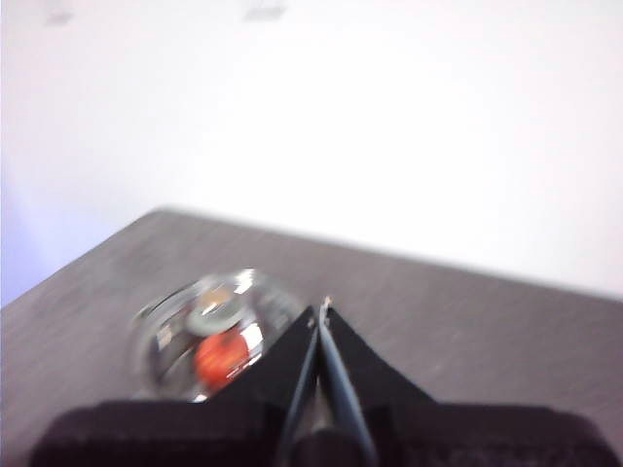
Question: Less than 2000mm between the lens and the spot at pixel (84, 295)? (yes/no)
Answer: yes

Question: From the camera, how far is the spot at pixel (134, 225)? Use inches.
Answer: 43in

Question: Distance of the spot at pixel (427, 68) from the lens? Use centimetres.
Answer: 74cm

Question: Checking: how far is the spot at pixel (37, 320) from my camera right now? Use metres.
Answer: 0.82m

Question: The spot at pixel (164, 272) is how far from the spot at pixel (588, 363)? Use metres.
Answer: 0.79m

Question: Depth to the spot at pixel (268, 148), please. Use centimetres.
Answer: 96cm

